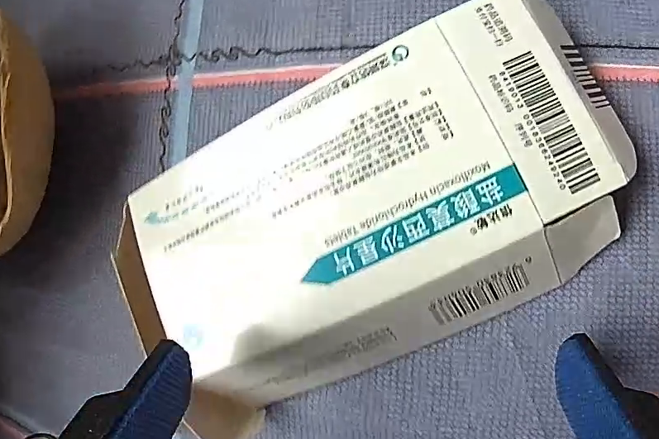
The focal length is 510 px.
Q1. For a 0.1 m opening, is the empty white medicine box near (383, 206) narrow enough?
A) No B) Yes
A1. B

